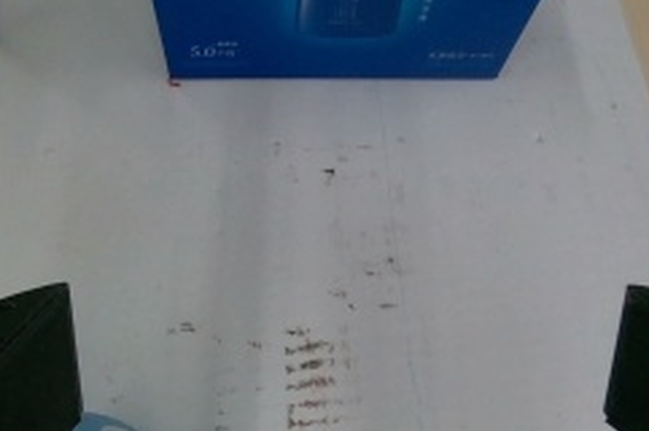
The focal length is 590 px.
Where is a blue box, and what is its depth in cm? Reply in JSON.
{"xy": [351, 14], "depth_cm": 37.7}
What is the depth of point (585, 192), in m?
0.41
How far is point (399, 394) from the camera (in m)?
0.35
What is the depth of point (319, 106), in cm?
42.6
